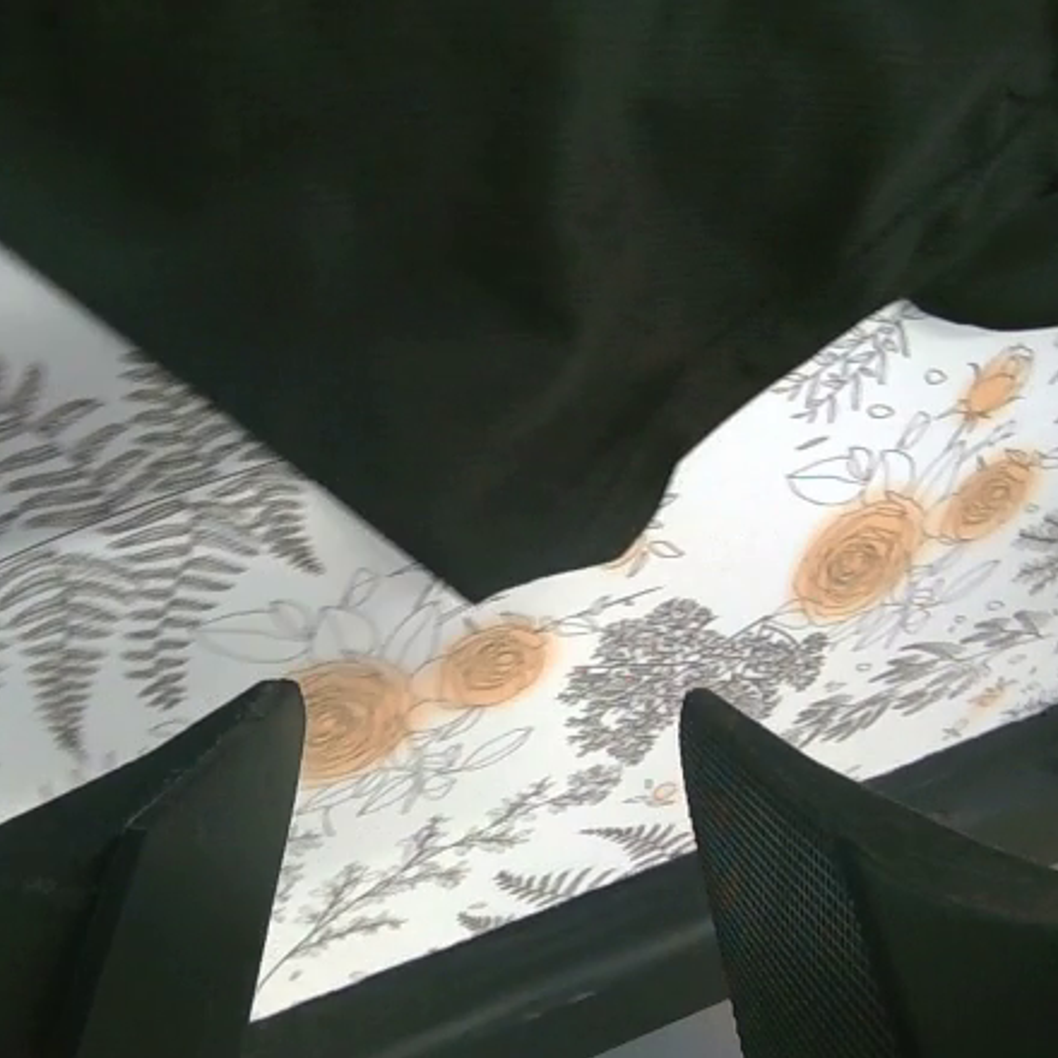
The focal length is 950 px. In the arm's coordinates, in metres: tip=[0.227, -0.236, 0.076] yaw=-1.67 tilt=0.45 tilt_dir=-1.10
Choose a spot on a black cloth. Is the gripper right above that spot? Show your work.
Black cloth: pixel (479, 251)
Spot straight below the gripper: (386, 528)
Offset right in the picture ≈ 0.020 m
Offset up in the picture ≈ 0.054 m
Picture right, in the arm's axes = (cos(yaw), sin(yaw)) = (cos(-1.67), sin(-1.67)) = (-0.099, -0.995)
Picture up, in the arm's axes = (-sin(yaw), cos(yaw)) = (0.995, -0.099)
Move = offset right × picture right + offset up × picture up = 0.020 × (-0.099, -0.995) + 0.054 × (0.995, -0.099) = (0.052, -0.025) m
Goal = tip + move = (0.227, -0.236) + (0.052, -0.025) = (0.279, -0.261) m
Distance to move = √(0.052² + (-0.025)²) = 0.058 m
Lined up (within 0.02 m)? 0.058 ≥ 0.02, so no
